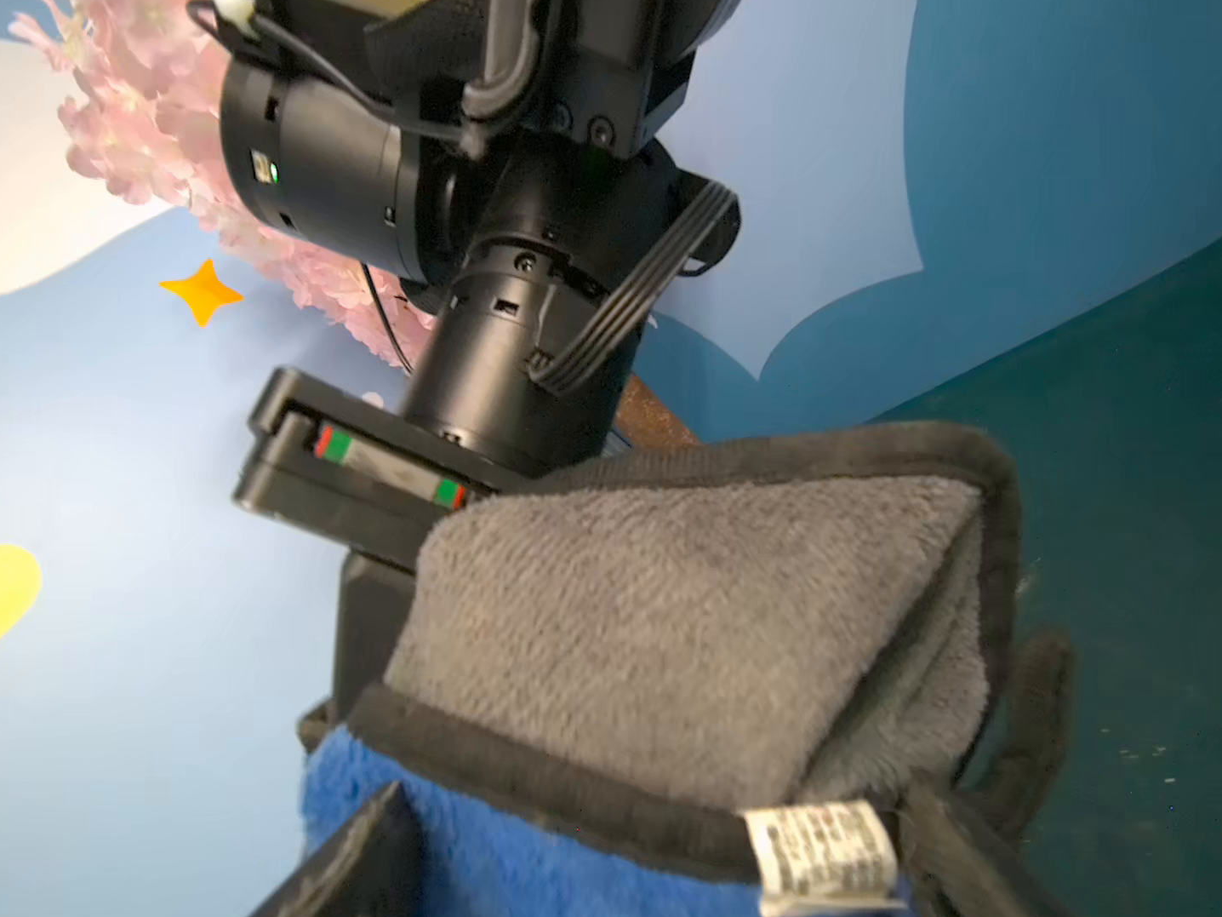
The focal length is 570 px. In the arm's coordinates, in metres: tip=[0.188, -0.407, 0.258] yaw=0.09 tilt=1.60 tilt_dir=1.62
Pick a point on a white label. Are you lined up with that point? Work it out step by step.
White label: at (824, 848)
Spot straight below the gripper: (652, 786)
Offset right in the image ≈ 0.022 m
Offset up in the image ≈ -0.014 m
Image right, in the arm's axes = (cos(yaw), sin(yaw)) = (cos(0.09), sin(0.09)) = (0.996, 0.090)
Image up, in the arm's axes = (-sin(yaw), cos(yaw)) = (-0.090, 0.996)
Move = offset right * image right + offset up * image up = 0.022 * (0.996, 0.090) + (-0.014) * (-0.090, 0.996) = (0.023, -0.012) m
Goal = tip + move = (0.188, -0.407) + (0.023, -0.012) = (0.211, -0.419) m
Distance to move = sqrt(0.023^2 + (-0.012)^2) = 0.026 m
Lined up (within 0.02 m)? 0.026 >= 0.02, so no
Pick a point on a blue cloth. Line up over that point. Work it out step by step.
Blue cloth: at (505, 873)
Spot straight below the gripper: (652, 786)
Offset right in the image ≈ -0.011 m
Offset up in the image ≈ -0.015 m
Image right, in the arm's axes = (cos(yaw), sin(yaw)) = (cos(0.09), sin(0.09)) = (0.996, 0.090)
Image up, in the arm's axes = (-sin(yaw), cos(yaw)) = (-0.090, 0.996)
Move = offset right * image right + offset up * image up = -0.011 * (0.996, 0.090) + (-0.015) * (-0.090, 0.996) = (-0.010, -0.016) m
Goal = tip + move = (0.188, -0.407) + (-0.010, -0.016) = (0.178, -0.423) m
Distance to move = sqrt((-0.010)^2 + (-0.016)^2) = 0.019 m
Lined up to begin with (within 0.02 m)? 0.019 < 0.02, so yes
